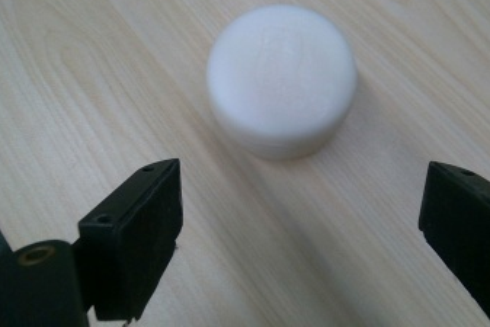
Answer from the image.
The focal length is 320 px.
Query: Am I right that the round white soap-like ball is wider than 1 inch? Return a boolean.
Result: true
